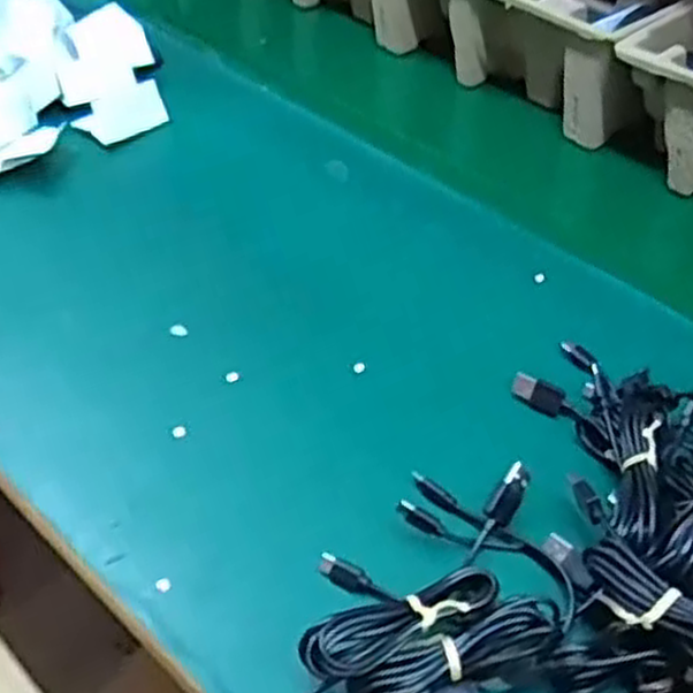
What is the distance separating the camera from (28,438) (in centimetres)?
53.4

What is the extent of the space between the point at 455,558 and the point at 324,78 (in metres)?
0.650

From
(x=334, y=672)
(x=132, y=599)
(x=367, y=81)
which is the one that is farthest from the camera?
(x=367, y=81)

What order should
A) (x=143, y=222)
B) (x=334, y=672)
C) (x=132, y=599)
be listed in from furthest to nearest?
(x=143, y=222), (x=132, y=599), (x=334, y=672)

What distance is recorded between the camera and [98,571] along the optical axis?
0.467 m

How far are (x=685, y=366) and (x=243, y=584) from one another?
27.0 cm

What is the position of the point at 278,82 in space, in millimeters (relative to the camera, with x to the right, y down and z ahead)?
(-75, -297, 1030)

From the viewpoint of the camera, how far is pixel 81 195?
2.340 feet

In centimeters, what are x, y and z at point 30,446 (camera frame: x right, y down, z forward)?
(-16.4, 5.1, 52.9)

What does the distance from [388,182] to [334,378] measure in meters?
0.200

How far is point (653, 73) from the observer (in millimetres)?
614

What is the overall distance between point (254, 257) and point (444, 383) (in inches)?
7.06

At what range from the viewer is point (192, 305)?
60.7cm

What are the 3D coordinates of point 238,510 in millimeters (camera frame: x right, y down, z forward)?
(-52, 82, 492)

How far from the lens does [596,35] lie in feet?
2.087

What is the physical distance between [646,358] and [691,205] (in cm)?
19.5

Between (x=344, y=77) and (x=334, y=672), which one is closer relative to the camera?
(x=334, y=672)

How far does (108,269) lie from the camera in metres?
0.648

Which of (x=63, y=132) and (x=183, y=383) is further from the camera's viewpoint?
(x=63, y=132)

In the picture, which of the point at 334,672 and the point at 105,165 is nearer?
the point at 334,672

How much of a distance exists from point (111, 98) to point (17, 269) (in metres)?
0.174

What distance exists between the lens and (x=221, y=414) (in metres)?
0.537

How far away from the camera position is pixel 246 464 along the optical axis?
0.514 meters
